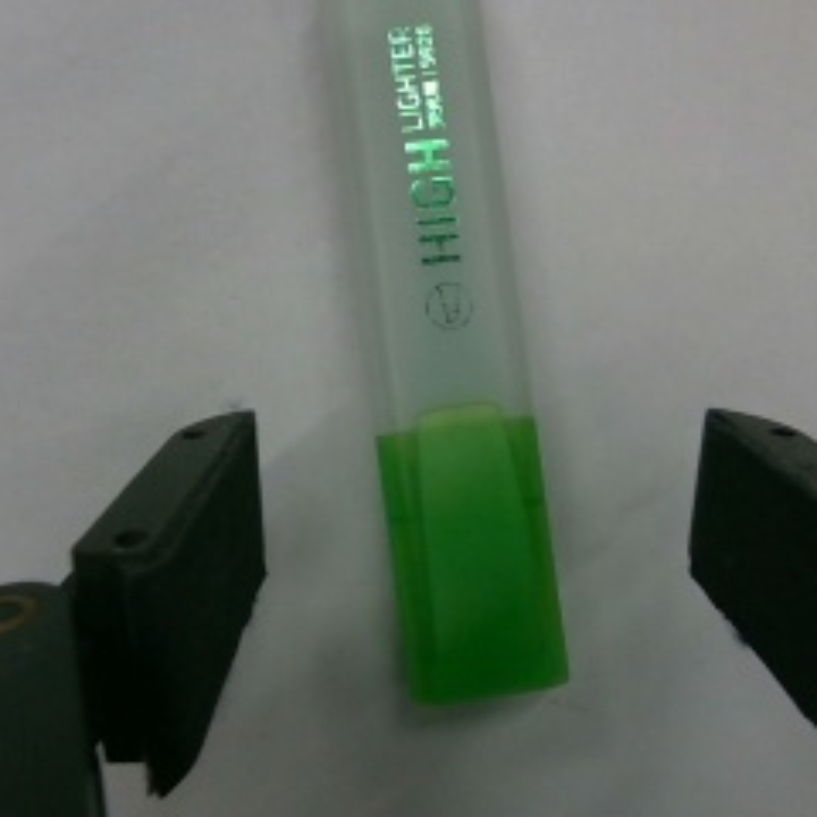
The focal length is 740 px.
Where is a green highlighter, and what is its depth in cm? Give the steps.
Location: (461, 468)
Opposite edges: (381, 353), (520, 335)
Span in pixels = sqrt((520 - 381)^2 + (353 - 335)^2) = 140 px
Physical span: about 2.2 cm
Depth = focal length * physical span / span in pixels = 740 * 2.2 / 140 = 11.6 cm
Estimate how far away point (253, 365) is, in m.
0.120
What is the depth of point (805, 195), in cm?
12.6
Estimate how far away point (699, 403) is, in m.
0.123
